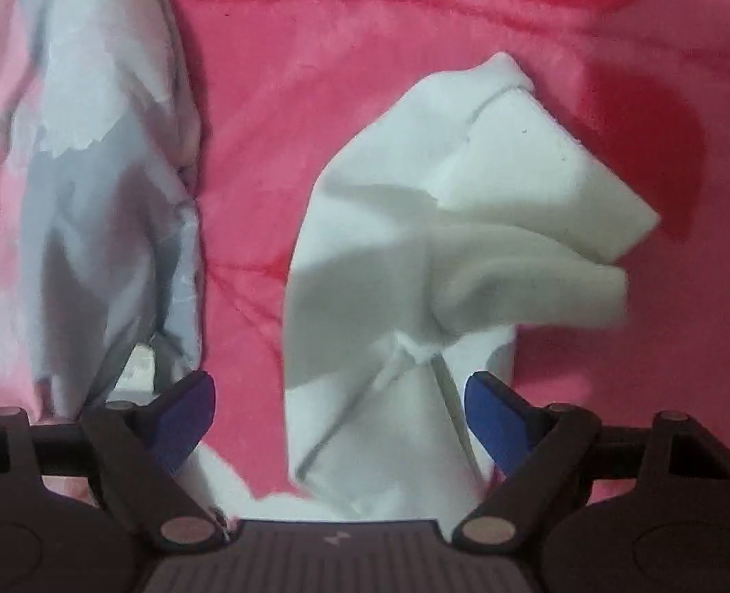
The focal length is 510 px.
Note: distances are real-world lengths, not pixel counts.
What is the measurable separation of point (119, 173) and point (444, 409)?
163 mm

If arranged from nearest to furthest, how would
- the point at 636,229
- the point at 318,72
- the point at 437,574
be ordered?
the point at 437,574
the point at 636,229
the point at 318,72

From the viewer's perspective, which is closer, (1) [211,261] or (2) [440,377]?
(2) [440,377]

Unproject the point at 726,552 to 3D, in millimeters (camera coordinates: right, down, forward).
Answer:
(49, 34, 49)

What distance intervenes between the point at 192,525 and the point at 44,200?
20.4 centimetres

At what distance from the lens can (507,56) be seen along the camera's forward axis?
145mm

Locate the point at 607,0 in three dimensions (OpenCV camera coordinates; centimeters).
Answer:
(7.8, -9.2, 12.8)

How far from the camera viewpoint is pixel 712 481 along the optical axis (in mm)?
64

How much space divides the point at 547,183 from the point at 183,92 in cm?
16.9

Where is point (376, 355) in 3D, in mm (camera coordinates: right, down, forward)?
(4, 19, 160)

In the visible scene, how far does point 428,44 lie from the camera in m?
0.167

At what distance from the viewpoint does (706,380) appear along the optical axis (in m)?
0.135

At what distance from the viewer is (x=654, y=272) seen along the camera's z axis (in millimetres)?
140

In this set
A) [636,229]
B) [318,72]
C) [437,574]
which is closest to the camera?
[437,574]

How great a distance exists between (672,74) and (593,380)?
0.101 meters

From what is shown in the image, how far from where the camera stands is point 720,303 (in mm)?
130

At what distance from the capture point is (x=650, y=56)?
0.126 meters

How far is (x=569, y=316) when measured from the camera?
13.6 cm

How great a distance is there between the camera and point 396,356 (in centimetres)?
15.9

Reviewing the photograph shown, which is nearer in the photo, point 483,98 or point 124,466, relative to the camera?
point 124,466

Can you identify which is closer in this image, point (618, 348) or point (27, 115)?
point (618, 348)

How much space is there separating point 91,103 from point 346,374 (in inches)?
6.29

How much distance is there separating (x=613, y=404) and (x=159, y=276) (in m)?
0.211
